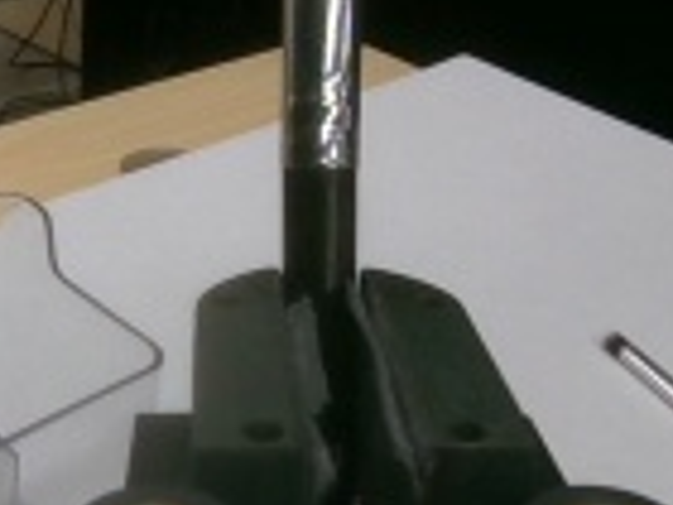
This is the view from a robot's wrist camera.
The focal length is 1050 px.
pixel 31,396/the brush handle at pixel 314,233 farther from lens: Pixel 31,396.
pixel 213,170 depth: 0.497 m.
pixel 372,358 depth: 0.095 m.
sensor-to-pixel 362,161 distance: 0.538 m.
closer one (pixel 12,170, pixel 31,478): Pixel 31,478.
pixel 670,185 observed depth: 0.579 m.
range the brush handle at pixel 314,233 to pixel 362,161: 0.429 m.
